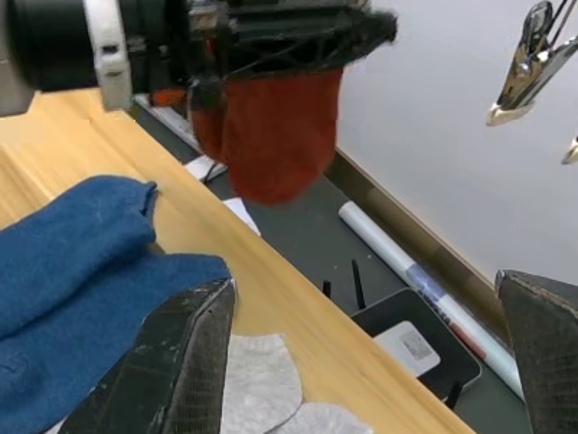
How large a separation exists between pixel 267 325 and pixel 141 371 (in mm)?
336

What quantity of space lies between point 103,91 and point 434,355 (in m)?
0.96

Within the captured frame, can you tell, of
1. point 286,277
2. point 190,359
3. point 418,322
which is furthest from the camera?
point 418,322

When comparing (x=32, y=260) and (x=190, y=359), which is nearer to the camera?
(x=190, y=359)

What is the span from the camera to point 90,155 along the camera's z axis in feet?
1.67

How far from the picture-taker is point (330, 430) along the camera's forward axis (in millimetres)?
342

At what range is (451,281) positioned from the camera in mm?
1219

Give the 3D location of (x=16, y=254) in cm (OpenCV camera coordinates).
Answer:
(-19.2, 2.7, 40.8)

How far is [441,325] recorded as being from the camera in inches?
43.56

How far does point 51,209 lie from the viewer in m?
0.44

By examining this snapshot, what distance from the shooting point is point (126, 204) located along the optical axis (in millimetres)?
452

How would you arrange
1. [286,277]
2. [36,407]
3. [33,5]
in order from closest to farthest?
[33,5] → [36,407] → [286,277]

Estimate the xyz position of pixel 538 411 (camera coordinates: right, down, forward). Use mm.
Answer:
(40, 31, 88)

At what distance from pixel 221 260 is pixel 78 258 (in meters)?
0.10

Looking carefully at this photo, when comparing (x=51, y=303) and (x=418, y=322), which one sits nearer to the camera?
(x=51, y=303)

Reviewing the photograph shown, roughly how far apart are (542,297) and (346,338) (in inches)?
12.85

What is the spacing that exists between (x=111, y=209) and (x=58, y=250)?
52 mm

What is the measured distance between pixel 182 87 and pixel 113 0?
43 mm

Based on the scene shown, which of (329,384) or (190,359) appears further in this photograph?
(329,384)

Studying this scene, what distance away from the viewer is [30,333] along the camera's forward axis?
14.58 inches

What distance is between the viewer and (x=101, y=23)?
0.678 ft

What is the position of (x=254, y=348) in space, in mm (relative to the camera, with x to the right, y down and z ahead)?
(-23, 89, 385)

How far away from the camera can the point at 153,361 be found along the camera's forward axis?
73 millimetres
